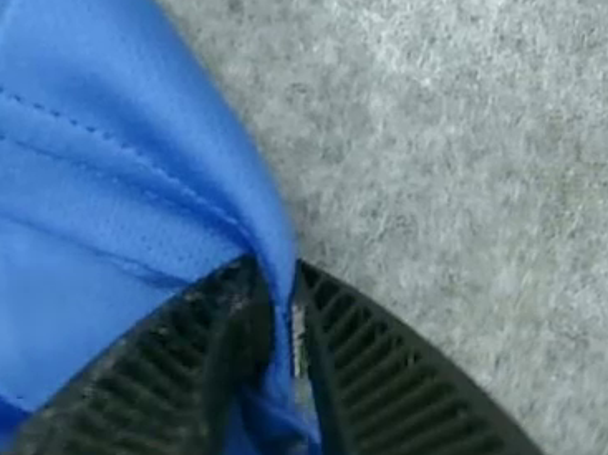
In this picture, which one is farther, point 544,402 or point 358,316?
point 544,402

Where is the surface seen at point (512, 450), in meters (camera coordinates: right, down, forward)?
(0.025, 0.026, 0.090)

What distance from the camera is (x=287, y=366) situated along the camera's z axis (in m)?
0.134

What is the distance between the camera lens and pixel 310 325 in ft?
0.385

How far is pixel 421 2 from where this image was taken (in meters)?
0.156

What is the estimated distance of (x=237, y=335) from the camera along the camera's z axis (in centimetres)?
12.1

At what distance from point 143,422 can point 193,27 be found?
0.268ft

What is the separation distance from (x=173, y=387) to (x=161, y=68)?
0.054 meters

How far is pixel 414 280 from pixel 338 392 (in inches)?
2.44

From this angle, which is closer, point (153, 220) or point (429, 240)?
point (153, 220)

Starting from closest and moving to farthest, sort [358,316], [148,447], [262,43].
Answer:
[148,447], [358,316], [262,43]

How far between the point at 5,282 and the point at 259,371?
0.047m

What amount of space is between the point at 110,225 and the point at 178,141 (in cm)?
2.1

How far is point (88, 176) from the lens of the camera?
0.134 metres

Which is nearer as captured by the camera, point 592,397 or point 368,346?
point 368,346

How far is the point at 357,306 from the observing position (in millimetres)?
119

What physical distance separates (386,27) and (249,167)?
0.158 feet

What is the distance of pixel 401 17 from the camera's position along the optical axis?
0.155 m

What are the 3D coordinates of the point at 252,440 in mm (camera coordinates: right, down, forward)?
(-9, 39, 140)

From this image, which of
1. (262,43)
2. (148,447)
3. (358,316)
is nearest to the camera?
(148,447)

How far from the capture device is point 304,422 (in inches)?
5.42

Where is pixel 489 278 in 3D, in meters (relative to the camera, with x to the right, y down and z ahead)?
(0.040, 0.011, 0.164)

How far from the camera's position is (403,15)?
155 mm
